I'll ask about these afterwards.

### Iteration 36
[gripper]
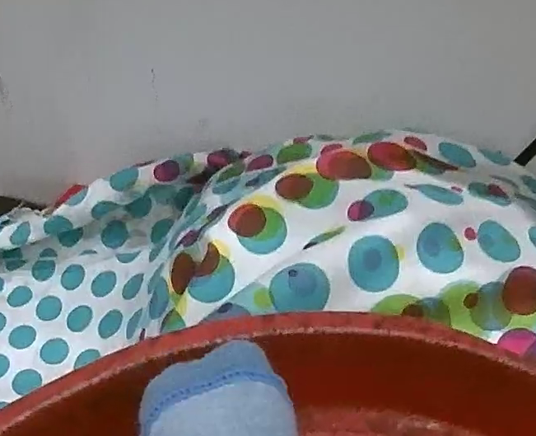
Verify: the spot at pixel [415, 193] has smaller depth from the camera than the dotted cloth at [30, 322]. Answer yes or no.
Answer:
yes

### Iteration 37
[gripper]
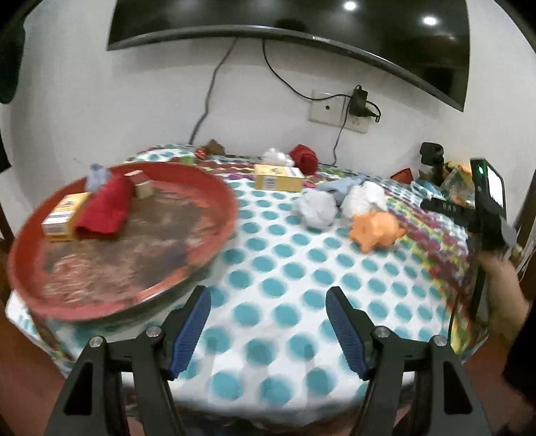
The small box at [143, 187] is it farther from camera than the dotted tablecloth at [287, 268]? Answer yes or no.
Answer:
yes
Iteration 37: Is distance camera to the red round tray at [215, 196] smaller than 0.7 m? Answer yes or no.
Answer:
yes
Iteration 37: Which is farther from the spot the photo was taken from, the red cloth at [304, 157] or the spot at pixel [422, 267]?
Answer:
the red cloth at [304, 157]
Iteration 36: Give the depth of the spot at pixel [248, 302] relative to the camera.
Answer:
approximately 0.202 m
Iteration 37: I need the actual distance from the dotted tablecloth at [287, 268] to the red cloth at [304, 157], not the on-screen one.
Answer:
approximately 0.305 m
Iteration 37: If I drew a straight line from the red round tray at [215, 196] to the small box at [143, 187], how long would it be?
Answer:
approximately 0.121 m
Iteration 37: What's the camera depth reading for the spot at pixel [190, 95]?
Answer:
approximately 0.446 m
